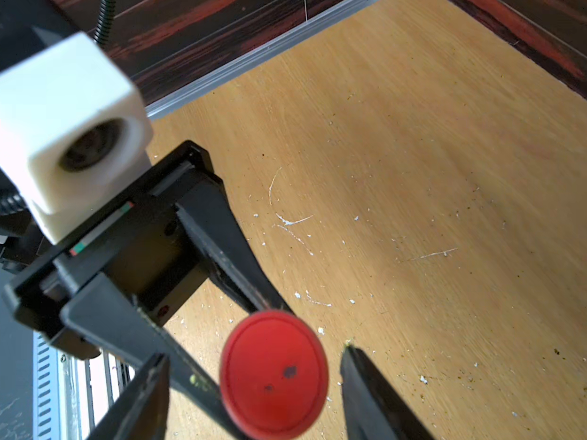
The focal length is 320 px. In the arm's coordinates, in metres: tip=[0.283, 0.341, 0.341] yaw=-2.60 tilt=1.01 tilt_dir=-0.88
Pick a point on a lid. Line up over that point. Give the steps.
Lid: at (273, 379)
Going straight down, the gripper lands at: (249, 367)
Offset right in the image ≈ 0.007 m
Offset up in the image ≈ -0.003 m
Image right, in the arm's axes = (cos(yaw), sin(yaw)) = (cos(-2.60), sin(-2.60)) = (-0.857, -0.516)
Image up, in the arm's axes = (-sin(yaw), cos(yaw)) = (0.516, -0.857)
Move = offset right · image right + offset up · image up = 0.007 · (-0.857, -0.516) + (-0.003) · (0.516, -0.857) = (-0.008, -0.001) m
Goal = tip + move = (0.283, 0.341) + (-0.008, -0.001) = (0.275, 0.340) m
Length of the move = √((-0.008)² + (-0.001)²) = 0.008 m
Already lined up (within 0.02 m)? 0.008 < 0.02, so yes
